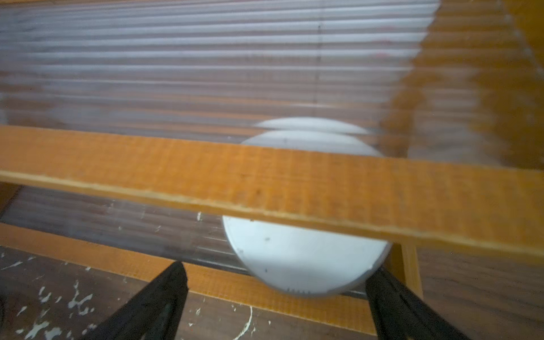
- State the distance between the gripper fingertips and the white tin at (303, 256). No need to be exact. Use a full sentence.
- The distance from the fingertips to the white tin at (303, 256) is 26 millimetres.
